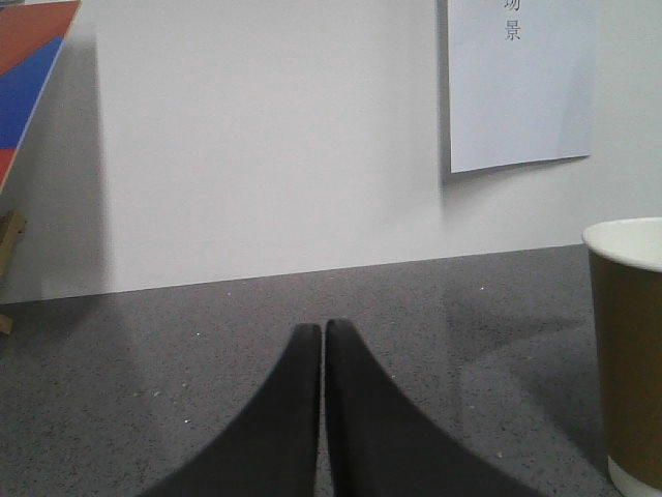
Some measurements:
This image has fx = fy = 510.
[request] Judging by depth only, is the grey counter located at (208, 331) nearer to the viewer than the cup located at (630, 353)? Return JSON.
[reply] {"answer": false}
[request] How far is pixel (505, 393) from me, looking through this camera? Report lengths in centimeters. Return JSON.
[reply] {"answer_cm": 34.9}
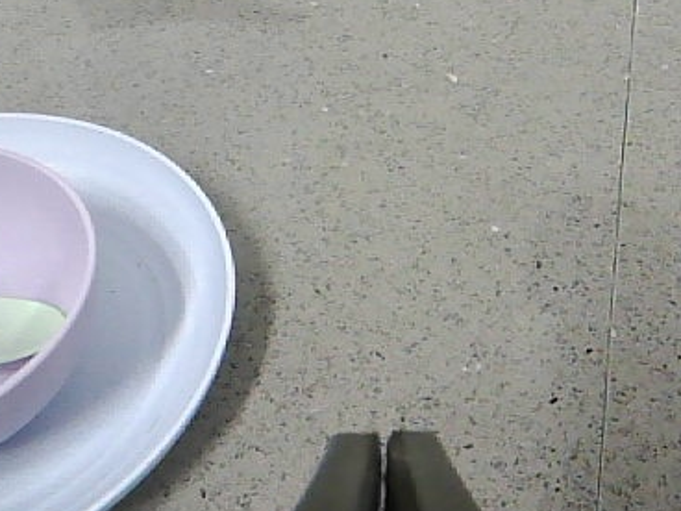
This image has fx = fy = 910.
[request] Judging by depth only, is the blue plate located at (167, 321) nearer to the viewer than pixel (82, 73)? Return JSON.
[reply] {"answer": true}
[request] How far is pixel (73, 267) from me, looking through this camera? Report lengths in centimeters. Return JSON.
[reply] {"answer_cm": 35.2}
